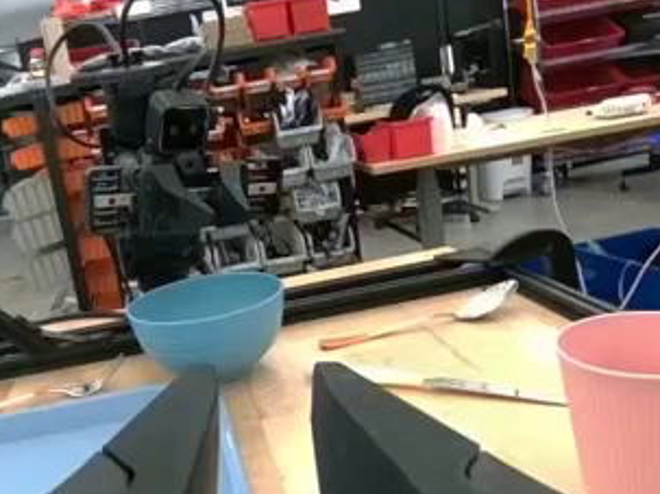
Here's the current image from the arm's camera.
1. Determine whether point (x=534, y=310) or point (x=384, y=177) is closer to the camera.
Point (x=534, y=310) is closer.
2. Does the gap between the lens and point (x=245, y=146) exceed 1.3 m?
yes
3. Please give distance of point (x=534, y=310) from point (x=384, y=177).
My estimate is 1.83 m.
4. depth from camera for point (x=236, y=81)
Roughly 2.21 m from the viewpoint.
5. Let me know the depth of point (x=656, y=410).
0.33 m, roughly.
